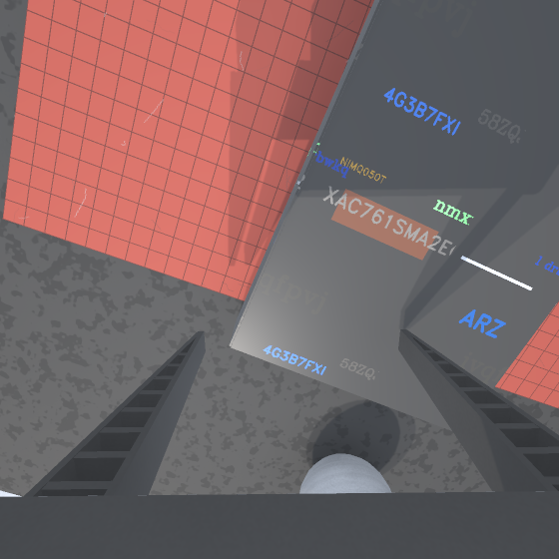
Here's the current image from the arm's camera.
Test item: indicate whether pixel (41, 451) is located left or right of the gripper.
Left.
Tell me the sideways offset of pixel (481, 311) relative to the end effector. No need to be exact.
8 centimetres right.
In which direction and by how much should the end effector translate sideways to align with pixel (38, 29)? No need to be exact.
12 centimetres left.
